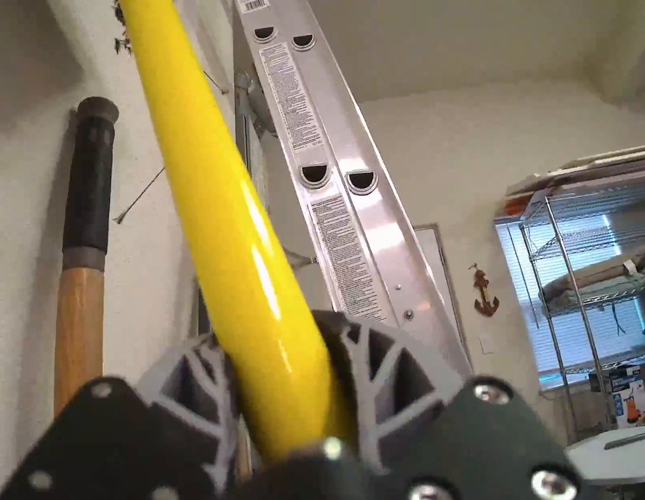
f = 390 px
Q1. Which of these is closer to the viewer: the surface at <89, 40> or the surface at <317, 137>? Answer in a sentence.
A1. The nearer one is the surface at <89, 40>.

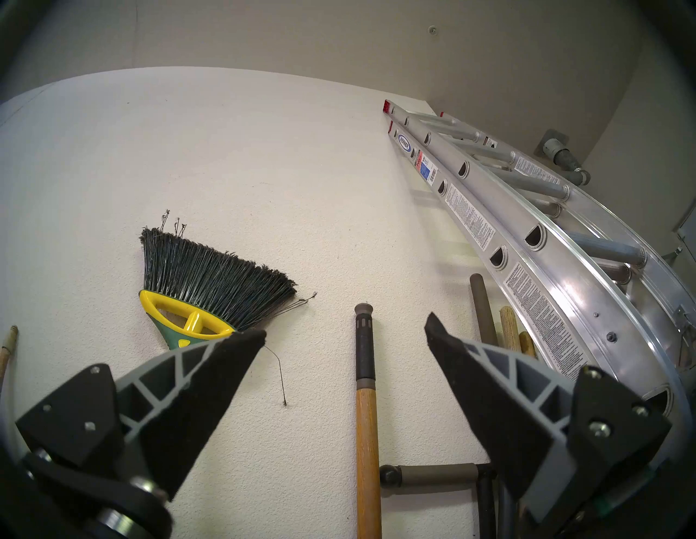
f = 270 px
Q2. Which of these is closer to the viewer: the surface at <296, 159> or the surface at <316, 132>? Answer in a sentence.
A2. The nearer one is the surface at <296, 159>.

